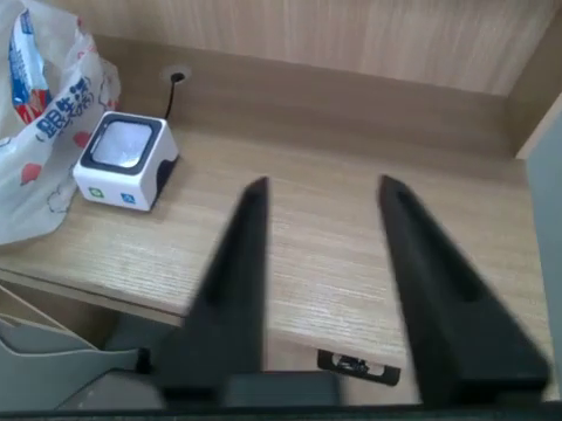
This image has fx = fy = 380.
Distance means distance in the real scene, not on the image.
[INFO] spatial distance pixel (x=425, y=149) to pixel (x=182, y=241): 37.8 cm
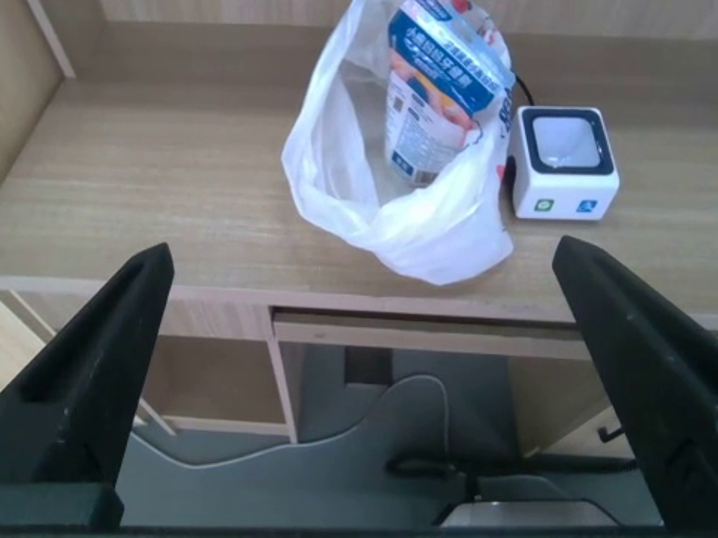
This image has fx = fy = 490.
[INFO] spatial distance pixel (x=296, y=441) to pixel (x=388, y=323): 61.2 cm
